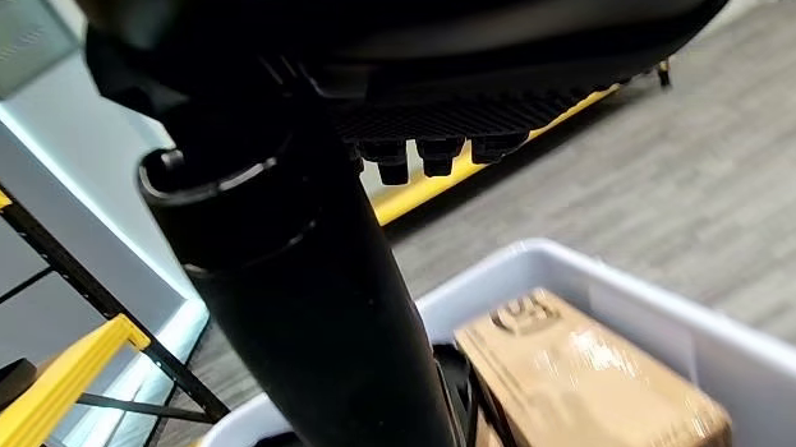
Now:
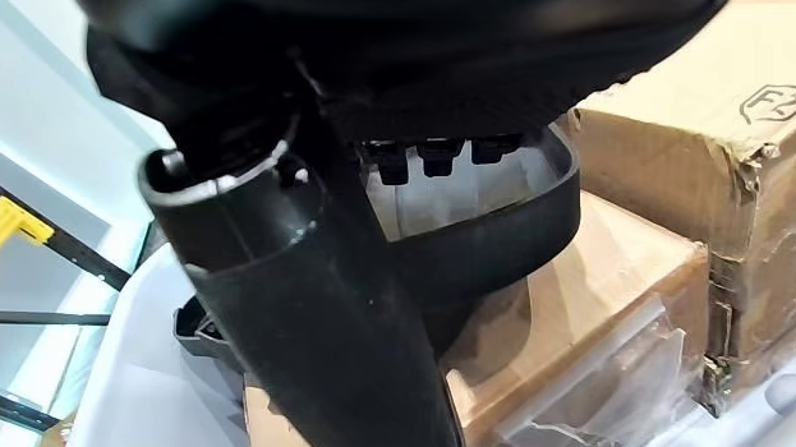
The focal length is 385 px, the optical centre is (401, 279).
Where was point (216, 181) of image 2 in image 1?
on the gripper
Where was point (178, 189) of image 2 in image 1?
on the gripper
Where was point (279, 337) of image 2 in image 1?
on the gripper
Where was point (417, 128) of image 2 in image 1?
on the gripper
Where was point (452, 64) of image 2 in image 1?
on the gripper
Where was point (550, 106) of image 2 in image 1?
on the gripper
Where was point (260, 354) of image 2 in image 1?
on the gripper
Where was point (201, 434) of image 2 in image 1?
out of view
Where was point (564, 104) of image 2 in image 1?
on the gripper
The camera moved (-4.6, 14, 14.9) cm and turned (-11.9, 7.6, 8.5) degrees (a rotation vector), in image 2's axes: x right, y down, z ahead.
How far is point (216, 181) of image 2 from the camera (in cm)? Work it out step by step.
Match in image 1: it moves with the camera, so can't triangulate
Estimated depth ≈ 4.9 cm
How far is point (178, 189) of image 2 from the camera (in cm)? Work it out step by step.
Match in image 1: it moves with the camera, so can't triangulate
Estimated depth ≈ 5.2 cm
